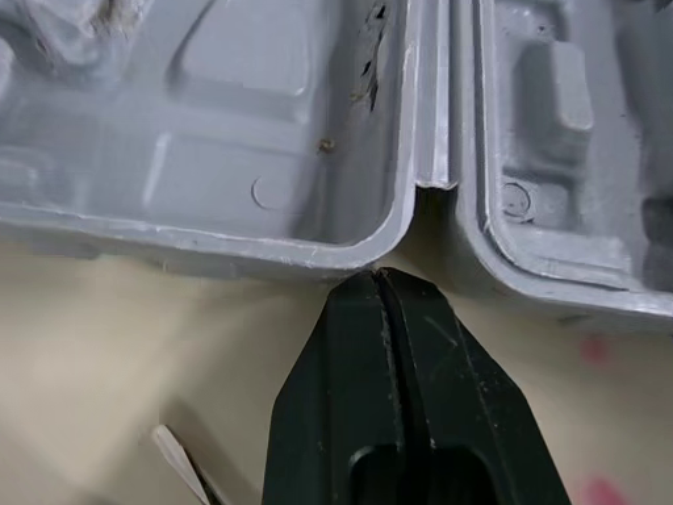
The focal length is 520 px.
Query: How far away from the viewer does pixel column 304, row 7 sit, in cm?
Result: Close to 11.6 cm.
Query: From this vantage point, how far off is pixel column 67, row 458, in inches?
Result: Maybe 3.4 in.
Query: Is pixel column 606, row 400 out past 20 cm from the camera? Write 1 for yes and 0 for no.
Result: 0
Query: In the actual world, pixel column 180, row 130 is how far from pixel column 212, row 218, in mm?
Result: Best guess: 20 mm.
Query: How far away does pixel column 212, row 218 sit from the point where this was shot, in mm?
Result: About 98 mm from the camera.
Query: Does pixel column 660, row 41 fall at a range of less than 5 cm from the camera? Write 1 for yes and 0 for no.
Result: 0
